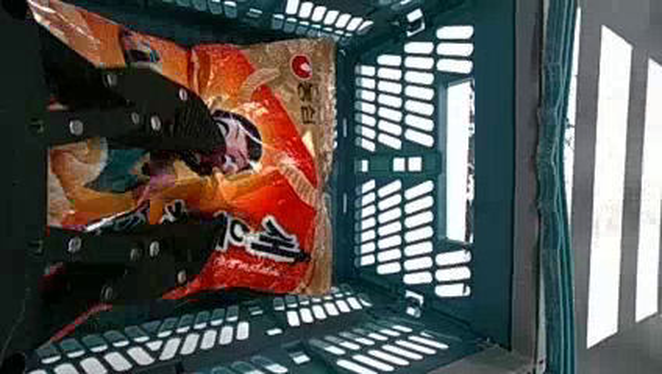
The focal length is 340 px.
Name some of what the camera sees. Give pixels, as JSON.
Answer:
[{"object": "glossy orange-and-red snack bag", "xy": [292, 187]}]

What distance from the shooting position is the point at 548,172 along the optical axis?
0.501 ft

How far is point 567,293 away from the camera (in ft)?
0.497

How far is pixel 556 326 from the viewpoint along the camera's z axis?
15.0 centimetres

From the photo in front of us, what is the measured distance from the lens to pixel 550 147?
5.98 inches

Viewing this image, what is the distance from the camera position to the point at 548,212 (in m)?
0.153

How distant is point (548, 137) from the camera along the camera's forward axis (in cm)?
15.2
